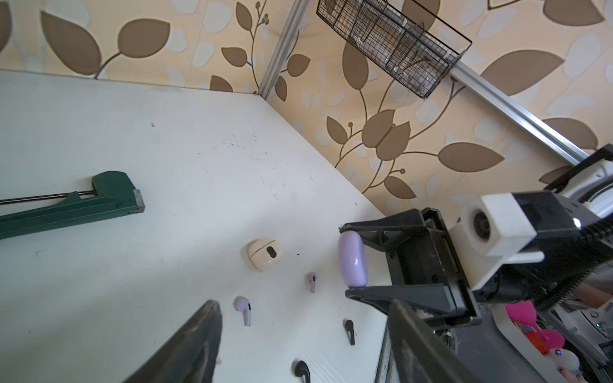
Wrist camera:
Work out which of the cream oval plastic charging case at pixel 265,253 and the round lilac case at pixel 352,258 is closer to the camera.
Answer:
the round lilac case
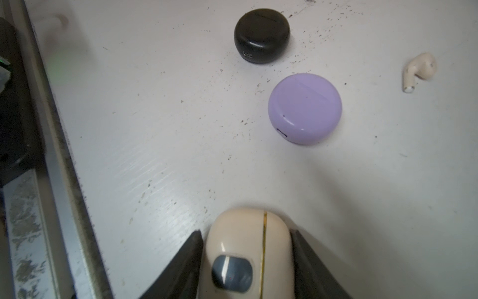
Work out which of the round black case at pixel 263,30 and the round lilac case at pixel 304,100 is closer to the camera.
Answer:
the round lilac case
